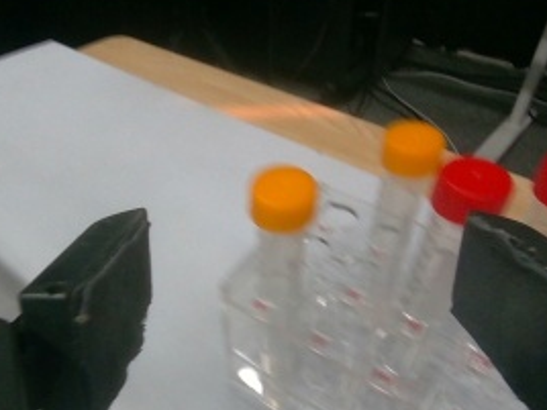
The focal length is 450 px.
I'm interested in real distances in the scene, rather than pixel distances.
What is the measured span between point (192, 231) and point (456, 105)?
1645 mm

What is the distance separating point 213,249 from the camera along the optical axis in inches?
11.00

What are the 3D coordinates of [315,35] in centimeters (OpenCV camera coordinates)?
(13.7, -56.0, 148.1)

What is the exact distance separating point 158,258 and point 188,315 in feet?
0.16

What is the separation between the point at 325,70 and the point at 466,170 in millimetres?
1517

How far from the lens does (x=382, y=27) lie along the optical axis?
58.03 inches

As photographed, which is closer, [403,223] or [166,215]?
[403,223]

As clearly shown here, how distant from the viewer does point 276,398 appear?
0.664 ft

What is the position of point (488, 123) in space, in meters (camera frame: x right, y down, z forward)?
(0.763, -0.290, 1.603)

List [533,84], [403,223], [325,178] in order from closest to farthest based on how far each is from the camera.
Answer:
[403,223] → [325,178] → [533,84]

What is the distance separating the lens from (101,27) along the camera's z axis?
1.36 meters

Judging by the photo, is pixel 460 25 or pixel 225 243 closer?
pixel 225 243

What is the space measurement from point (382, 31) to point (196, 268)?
1416mm

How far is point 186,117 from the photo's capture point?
15.88 inches

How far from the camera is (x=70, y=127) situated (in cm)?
39.2

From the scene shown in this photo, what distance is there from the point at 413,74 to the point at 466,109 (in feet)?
1.04

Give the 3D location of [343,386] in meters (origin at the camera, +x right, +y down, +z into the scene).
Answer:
(0.025, 0.065, 0.159)

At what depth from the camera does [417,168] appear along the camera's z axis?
15.2 centimetres

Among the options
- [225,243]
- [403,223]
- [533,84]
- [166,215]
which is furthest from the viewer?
[533,84]

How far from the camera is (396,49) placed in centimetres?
177.4

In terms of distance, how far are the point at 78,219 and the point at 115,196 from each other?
0.03 m

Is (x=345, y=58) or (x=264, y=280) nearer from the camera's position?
(x=264, y=280)

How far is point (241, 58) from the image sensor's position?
1602 millimetres
